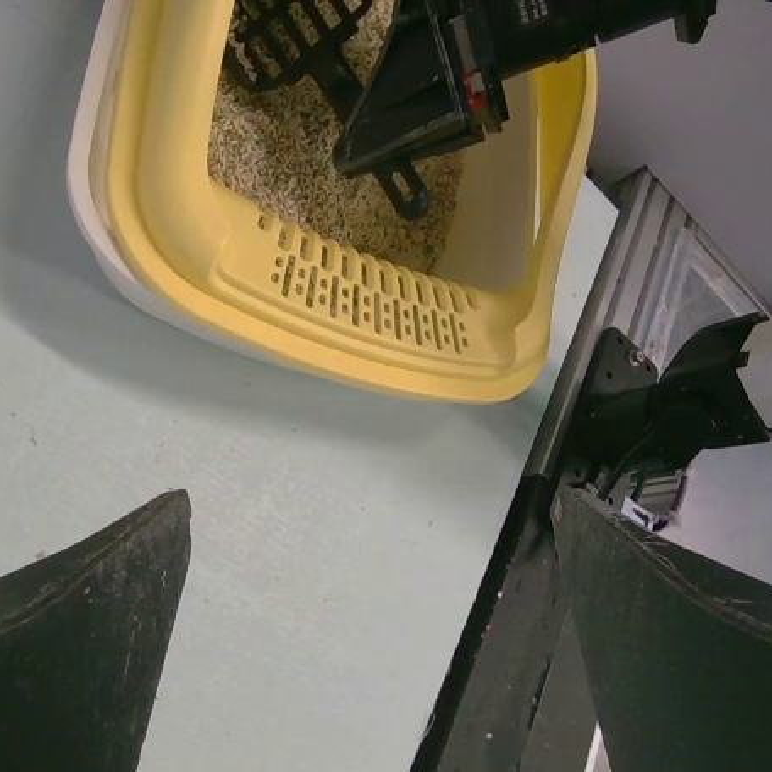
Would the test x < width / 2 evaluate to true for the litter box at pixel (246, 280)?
yes
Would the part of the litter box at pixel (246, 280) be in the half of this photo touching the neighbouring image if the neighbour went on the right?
no
